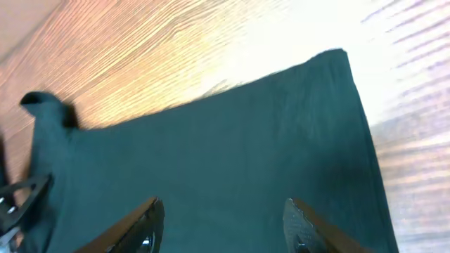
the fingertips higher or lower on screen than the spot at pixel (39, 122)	lower
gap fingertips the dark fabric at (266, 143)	153 millimetres
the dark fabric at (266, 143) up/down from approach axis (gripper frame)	down 46 millimetres
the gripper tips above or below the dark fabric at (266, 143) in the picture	below
